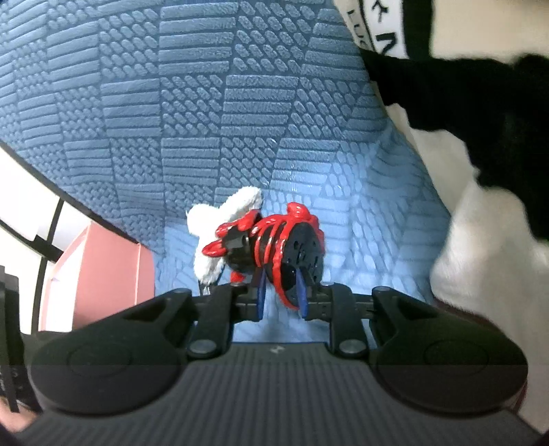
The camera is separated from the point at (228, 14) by 15 centimeters.
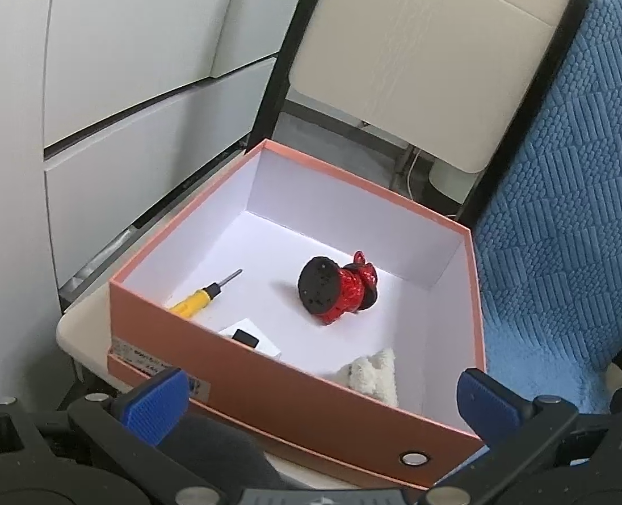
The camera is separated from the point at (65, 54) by 34 centimeters.
